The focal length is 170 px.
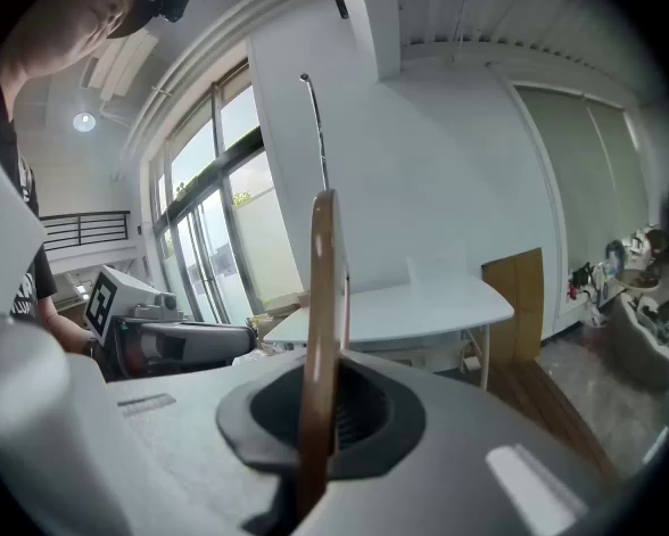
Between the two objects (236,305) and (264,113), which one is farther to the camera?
(236,305)

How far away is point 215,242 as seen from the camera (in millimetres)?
2152

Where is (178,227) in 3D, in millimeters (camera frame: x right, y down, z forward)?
(-2849, -742, 2410)

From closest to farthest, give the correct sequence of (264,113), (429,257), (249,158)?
(429,257) < (264,113) < (249,158)

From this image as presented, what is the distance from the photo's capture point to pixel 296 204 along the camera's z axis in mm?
1390

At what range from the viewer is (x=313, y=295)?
8.4cm

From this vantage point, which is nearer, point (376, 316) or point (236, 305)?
point (376, 316)

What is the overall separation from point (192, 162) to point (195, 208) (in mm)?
813

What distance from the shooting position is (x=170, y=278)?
267.9cm

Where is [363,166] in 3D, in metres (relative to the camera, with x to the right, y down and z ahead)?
(0.227, -0.775, 1.193)

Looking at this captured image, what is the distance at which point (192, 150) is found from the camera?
2.009m

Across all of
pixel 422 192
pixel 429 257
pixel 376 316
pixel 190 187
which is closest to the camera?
pixel 429 257

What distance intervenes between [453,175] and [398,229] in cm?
58.6

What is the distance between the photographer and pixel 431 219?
113.1 cm

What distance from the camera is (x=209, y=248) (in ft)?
7.246

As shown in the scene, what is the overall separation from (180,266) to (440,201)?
149.47 inches

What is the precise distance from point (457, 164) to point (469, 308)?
3.536ft

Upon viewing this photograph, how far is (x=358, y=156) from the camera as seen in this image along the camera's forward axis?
118.7cm

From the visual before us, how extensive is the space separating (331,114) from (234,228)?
1.703 m

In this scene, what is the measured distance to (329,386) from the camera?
0.221ft

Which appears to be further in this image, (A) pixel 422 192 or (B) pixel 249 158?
(B) pixel 249 158

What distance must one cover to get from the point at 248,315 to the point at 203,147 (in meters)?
2.714

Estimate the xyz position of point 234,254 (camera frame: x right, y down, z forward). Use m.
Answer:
(-1.280, -0.173, 2.010)
